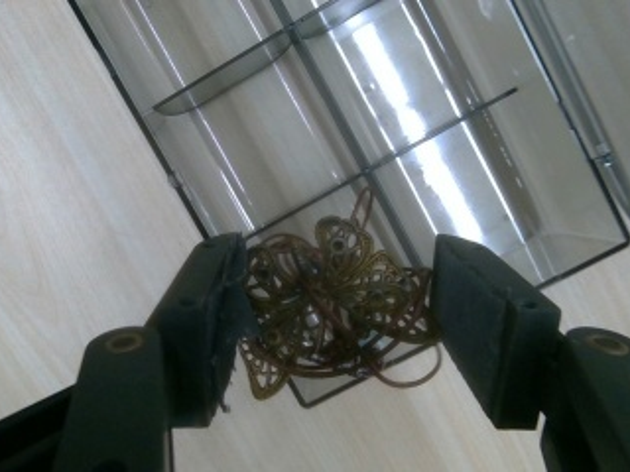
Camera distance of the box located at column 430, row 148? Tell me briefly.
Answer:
In camera coordinates, the box located at column 430, row 148 has a depth of 18 cm.
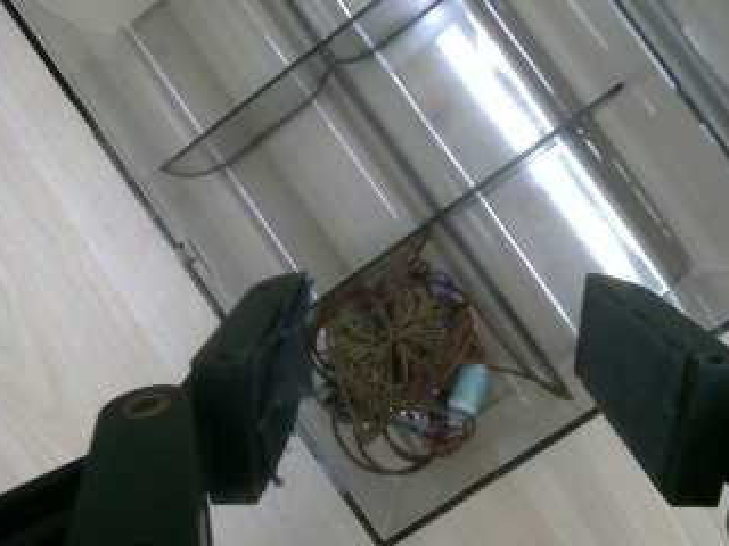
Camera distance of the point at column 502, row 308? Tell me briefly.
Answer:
In camera coordinates, the point at column 502, row 308 has a depth of 16 cm.
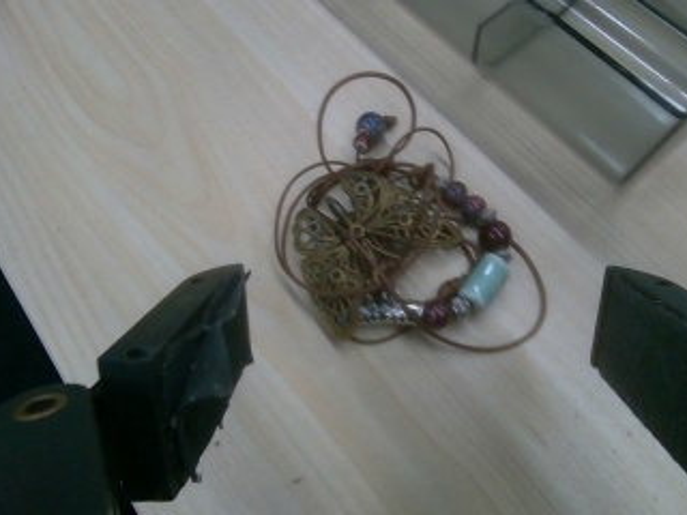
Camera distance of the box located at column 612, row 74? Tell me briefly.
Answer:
In camera coordinates, the box located at column 612, row 74 has a depth of 15 cm.
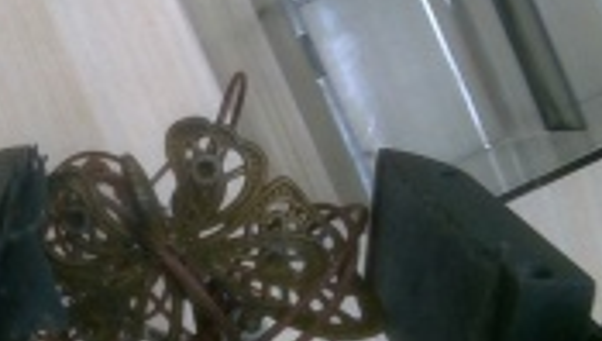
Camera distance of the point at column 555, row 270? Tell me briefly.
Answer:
In camera coordinates, the point at column 555, row 270 has a depth of 8 cm.
